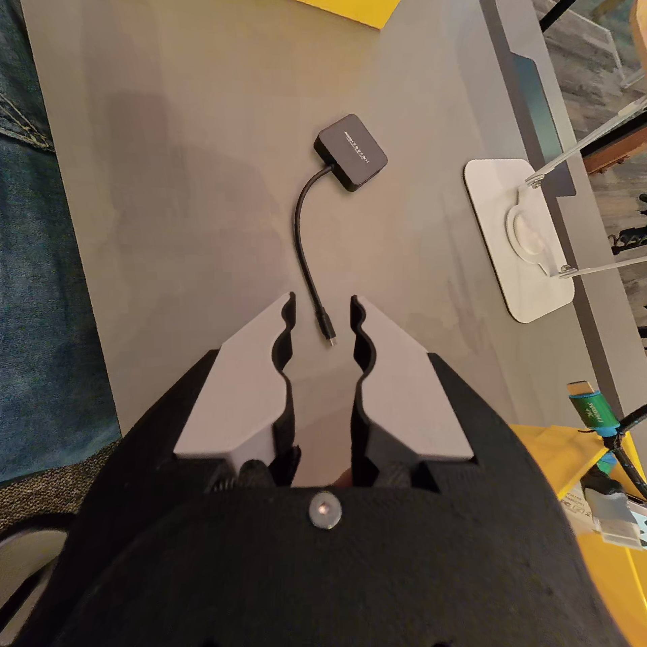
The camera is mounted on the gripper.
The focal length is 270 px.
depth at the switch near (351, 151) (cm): 26.8
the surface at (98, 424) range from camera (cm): 21.9
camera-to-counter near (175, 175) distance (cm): 21.0
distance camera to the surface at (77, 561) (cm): 4.6
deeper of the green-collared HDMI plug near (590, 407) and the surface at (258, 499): green-collared HDMI plug near (590, 407)
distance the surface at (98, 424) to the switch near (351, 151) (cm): 33.0
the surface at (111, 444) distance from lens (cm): 71.3
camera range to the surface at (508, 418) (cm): 31.9
